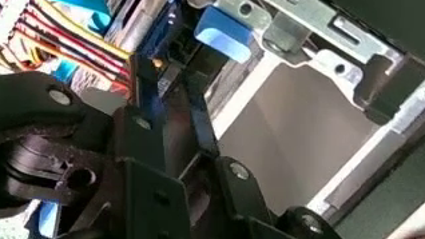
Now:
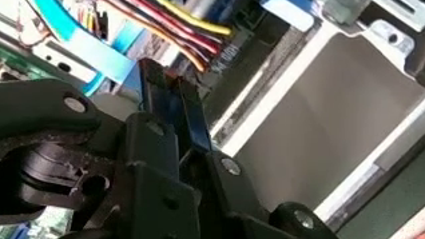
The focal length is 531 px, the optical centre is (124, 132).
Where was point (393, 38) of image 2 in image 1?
[340, 68]
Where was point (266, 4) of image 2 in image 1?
[200, 35]
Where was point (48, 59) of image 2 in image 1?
out of view
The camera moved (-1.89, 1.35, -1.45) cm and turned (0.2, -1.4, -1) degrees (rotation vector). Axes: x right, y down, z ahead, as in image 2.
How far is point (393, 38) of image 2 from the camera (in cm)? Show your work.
In image 1: (340, 68)
Lens distortion: small
Corrected for the turn = (340, 68) rotated by (-0.2, 1.4, 1) degrees = (356, 73)
Shift in x = 356 - 393 = -37 px
Pixels from centre = 356 - 124 = 232 px
Depth = (focal length * move right - pixels from centre * move ahead) / shift = (531 * (-1.89) - 232 * (-1.45)) / (-37) = (-1003.59 - (-336.4)) / (-37) = -667.19 / (-37) = 18.0 cm
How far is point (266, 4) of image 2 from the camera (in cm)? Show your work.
In image 1: (200, 35)
Lens distortion: small
Corrected for the turn = (200, 35) rotated by (-0.2, 1.4, 1) degrees = (215, 38)
Shift in x = 215 - 266 = -51 px
Pixels from centre = 215 - 124 = 91 px
Depth = (focal length * move right - pixels from centre * move ahead) / shift = (531 * (-1.89) - 91 * (-1.45)) / (-51) = (-1003.59 - (-131.95)) / (-51) = -871.64 / (-51) = 17.1 cm
